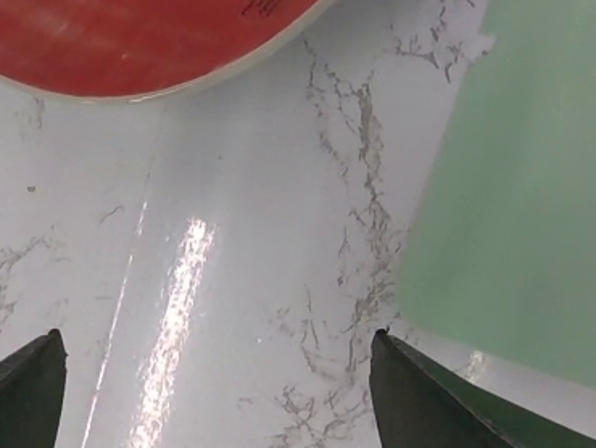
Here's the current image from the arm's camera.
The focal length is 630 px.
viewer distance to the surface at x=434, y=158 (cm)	23.7
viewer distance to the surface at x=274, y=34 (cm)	19.1
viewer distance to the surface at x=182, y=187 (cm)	25.4
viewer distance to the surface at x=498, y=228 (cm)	22.9
